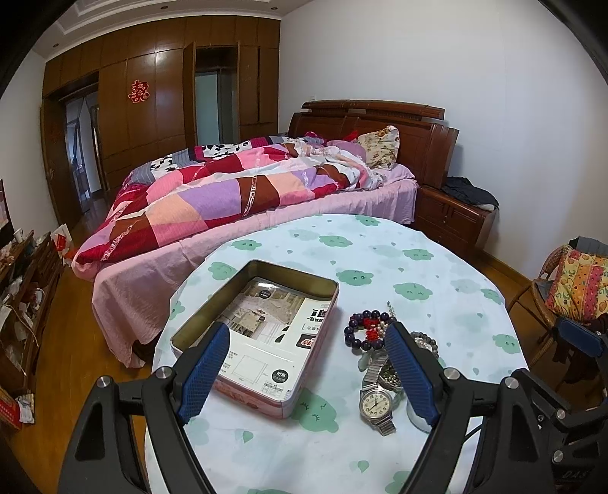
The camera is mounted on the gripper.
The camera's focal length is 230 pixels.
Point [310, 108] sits 240.4 centimetres from the camera.
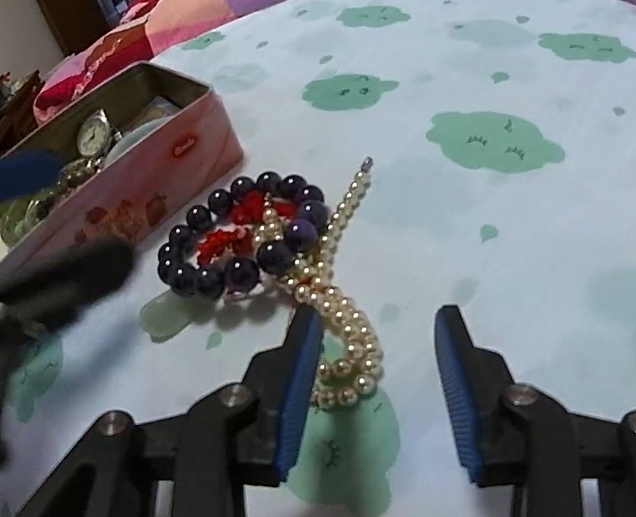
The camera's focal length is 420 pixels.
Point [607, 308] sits 11.7 centimetres from the camera.
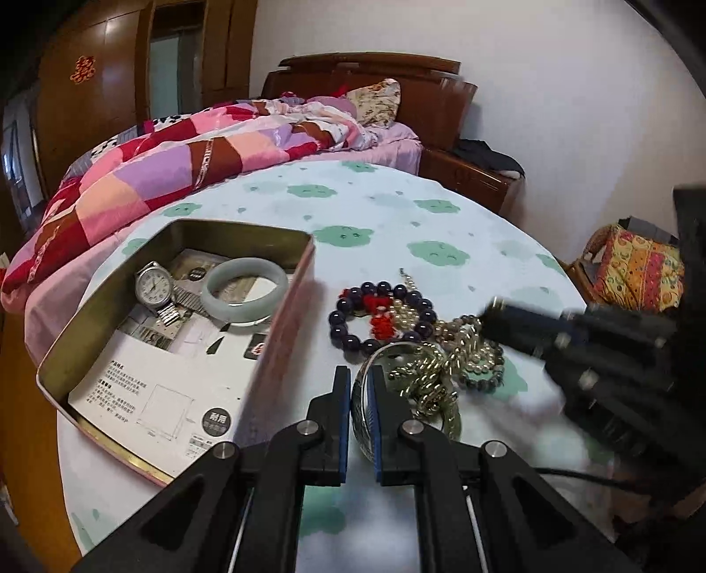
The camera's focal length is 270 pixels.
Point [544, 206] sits 131.4 centimetres from the camera.
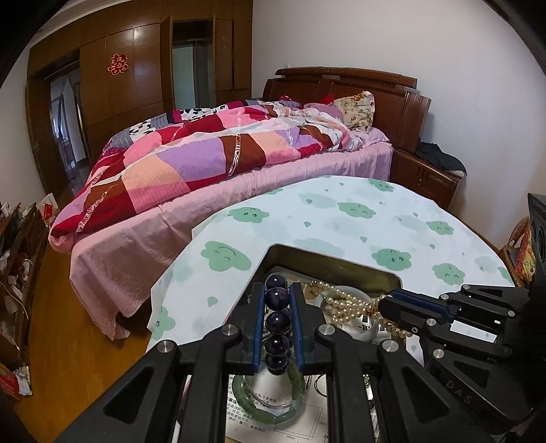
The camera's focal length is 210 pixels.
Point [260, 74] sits 255.6 centimetres from the camera.
